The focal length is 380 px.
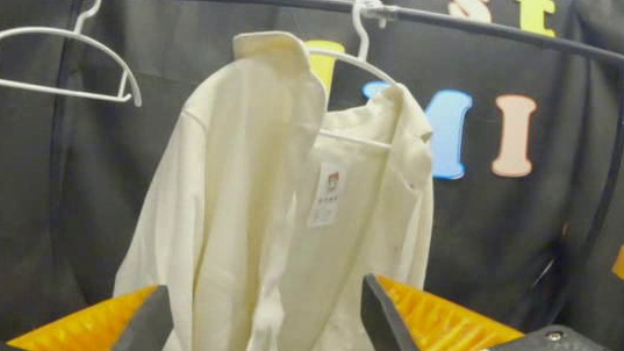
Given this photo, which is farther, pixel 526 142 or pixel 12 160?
pixel 526 142

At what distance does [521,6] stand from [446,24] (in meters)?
1.088

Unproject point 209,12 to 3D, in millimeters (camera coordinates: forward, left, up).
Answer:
(1164, 360, 654)

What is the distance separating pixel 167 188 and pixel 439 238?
1.129 meters

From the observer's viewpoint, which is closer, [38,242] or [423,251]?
[423,251]

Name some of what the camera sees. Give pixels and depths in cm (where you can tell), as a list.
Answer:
- bare white hanger (42, 55)
- cream shirt (274, 237): 38.2 cm
- black rail (507, 26)

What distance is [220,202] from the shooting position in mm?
370

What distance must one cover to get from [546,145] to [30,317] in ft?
6.504

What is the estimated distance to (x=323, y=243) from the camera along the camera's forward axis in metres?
0.546

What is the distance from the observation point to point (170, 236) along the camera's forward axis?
32.5 centimetres

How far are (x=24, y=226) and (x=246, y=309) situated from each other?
97.6 centimetres

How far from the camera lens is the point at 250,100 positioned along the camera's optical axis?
37.2cm

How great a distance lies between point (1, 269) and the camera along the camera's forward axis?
0.817m

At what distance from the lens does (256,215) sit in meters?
0.394

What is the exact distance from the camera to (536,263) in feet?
4.328

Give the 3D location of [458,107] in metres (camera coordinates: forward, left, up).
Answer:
(1.208, -0.517, 0.245)

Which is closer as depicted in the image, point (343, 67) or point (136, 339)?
point (136, 339)

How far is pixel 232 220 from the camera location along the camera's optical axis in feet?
1.230
